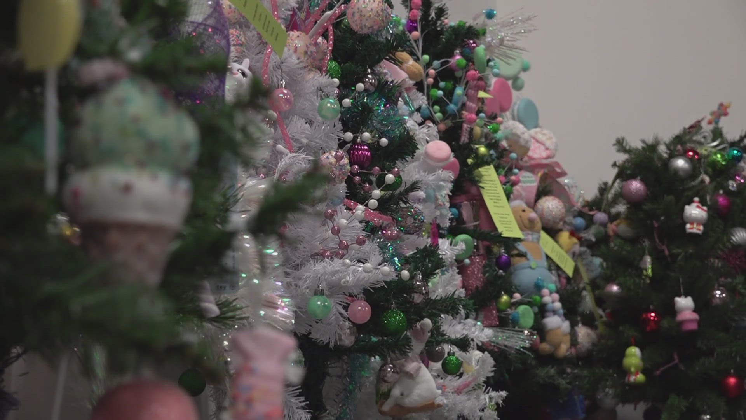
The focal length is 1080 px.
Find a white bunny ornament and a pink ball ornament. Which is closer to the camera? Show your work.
White bunny ornament: at (412, 380), depth ~ 162.9 cm
Pink ball ornament: at (145, 402), depth ~ 69.6 cm
Comparison: 69.6 < 162.9
Answer: pink ball ornament
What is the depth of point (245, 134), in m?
0.711
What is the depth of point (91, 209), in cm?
63.5
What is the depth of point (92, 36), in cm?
67.5
